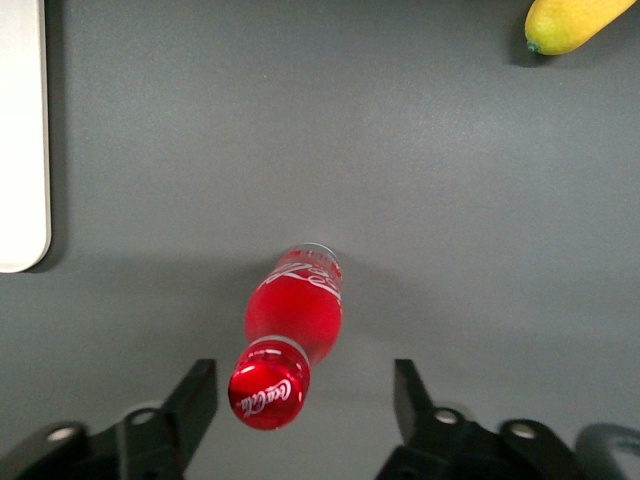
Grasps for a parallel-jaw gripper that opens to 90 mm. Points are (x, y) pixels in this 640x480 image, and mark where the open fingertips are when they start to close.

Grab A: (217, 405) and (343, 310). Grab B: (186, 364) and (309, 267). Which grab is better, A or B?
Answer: A

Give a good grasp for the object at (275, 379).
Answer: [[221, 328], [337, 359]]

